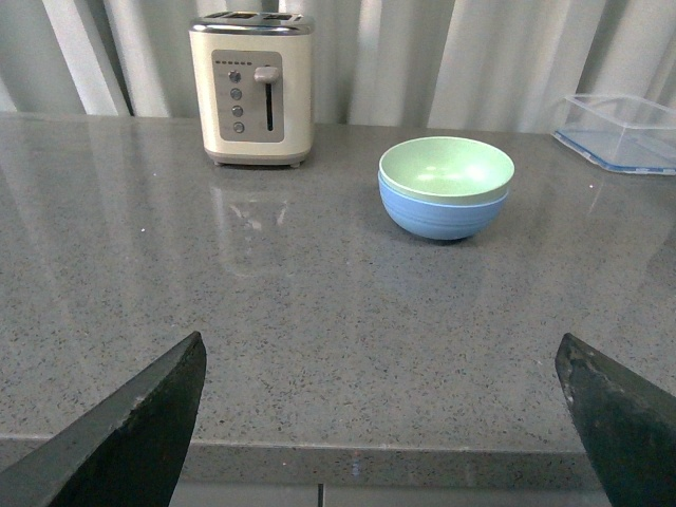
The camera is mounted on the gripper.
The estimated depth of pixel (264, 390) from the camera is 0.269m.
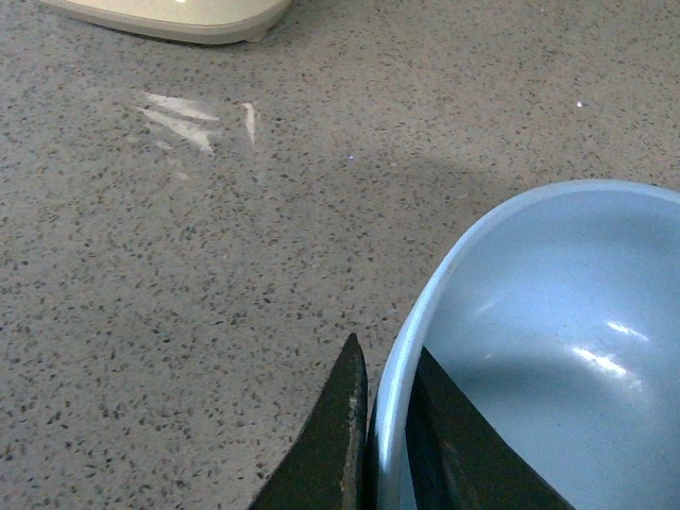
The estimated depth of pixel (546, 205) from the camera is 0.101m.
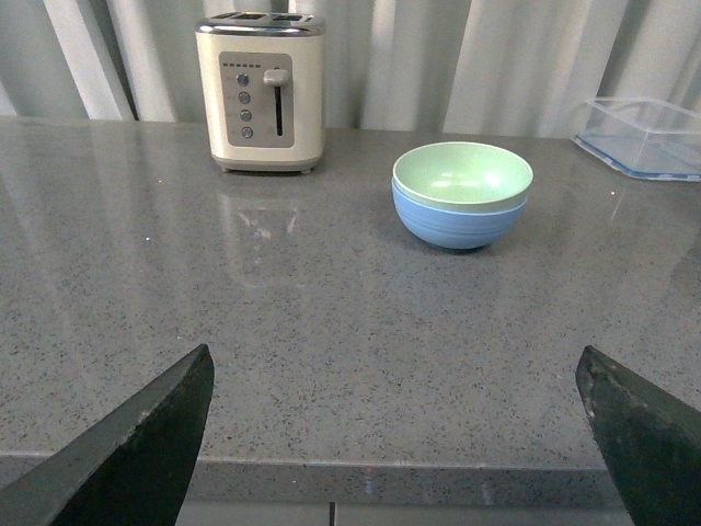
The estimated depth of pixel (546, 113) from the camera is 0.774m.
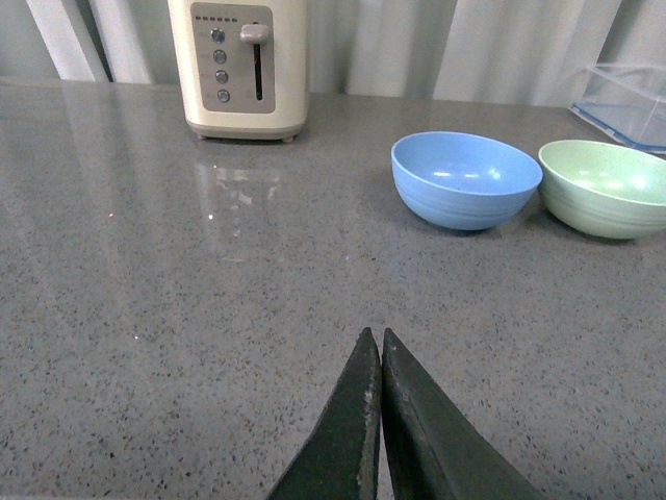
The estimated depth of pixel (220, 392) from the camera is 0.229m.
